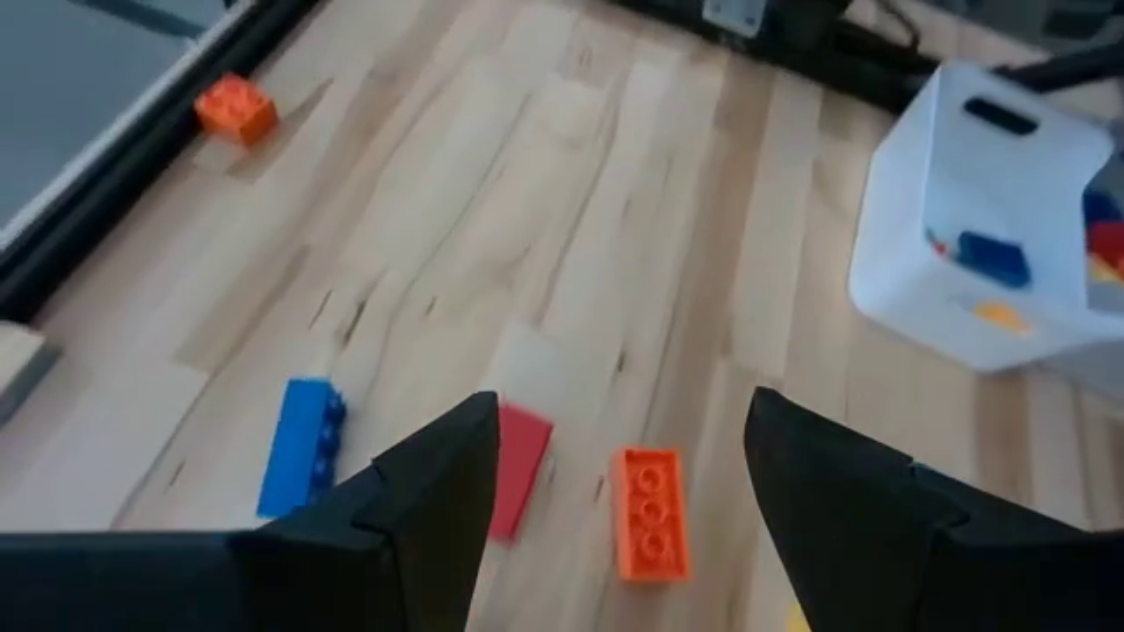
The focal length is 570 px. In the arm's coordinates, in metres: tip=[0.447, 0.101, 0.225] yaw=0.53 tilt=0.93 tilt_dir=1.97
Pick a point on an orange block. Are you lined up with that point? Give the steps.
Orange block: at (650, 502)
Going straight down, the gripper lands at: (521, 584)
Error right in the image ≈ 0.063 m
Error up in the image ≈ 0.037 m
Image right, in the arm's axes = (cos(yaw), sin(yaw)) = (cos(0.53), sin(0.53)) = (0.863, 0.506)
Image up, in the arm's axes = (-sin(yaw), cos(yaw)) = (-0.506, 0.863)
Move = error right × image right + error up × image up = 0.063 × (0.863, 0.506) + 0.037 × (-0.506, 0.863) = (0.036, 0.064) m
Goal = tip + move = (0.447, 0.101) + (0.036, 0.064) = (0.483, 0.165) m
Length of the move = √(0.036² + 0.064²) = 0.073 m
Lined up (within 0.02 m)? 0.073 ≥ 0.02, so no
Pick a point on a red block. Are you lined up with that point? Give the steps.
Red block: at (524, 429)
Going straight down, the gripper lands at: (521, 584)
Error right in the image ≈ -0.004 m
Error up in the image ≈ 0.068 m
Image right, in the arm's axes = (cos(yaw), sin(yaw)) = (cos(0.53), sin(0.53)) = (0.863, 0.506)
Image up, in the arm's axes = (-sin(yaw), cos(yaw)) = (-0.506, 0.863)
Move = error right × image right + error up × image up = -0.004 × (0.863, 0.506) + 0.068 × (-0.506, 0.863) = (-0.038, 0.057) m
Goal = tip + move = (0.447, 0.101) + (-0.038, 0.057) = (0.409, 0.158) m
Length of the move = √((-0.038)² + 0.057²) = 0.069 m
Lined up (within 0.02 m)? 0.069 ≥ 0.02, so no
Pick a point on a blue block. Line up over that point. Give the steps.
Blue block: at (313, 411)
Going straight down, the gripper lands at: (521, 584)
Error right in the image ≈ -0.104 m
Error up in the image ≈ 0.067 m
Image right, in the arm's axes = (cos(yaw), sin(yaw)) = (cos(0.53), sin(0.53)) = (0.863, 0.506)
Image up, in the arm's axes = (-sin(yaw), cos(yaw)) = (-0.506, 0.863)
Move = error right × image right + error up × image up = -0.104 × (0.863, 0.506) + 0.067 × (-0.506, 0.863) = (-0.124, 0.005) m
Goal = tip + move = (0.447, 0.101) + (-0.124, 0.005) = (0.323, 0.106) m
Length of the move = √((-0.124)² + 0.005²) = 0.124 m
Lined up before moving (within 0.02 m)? 0.124 ≥ 0.02, so no
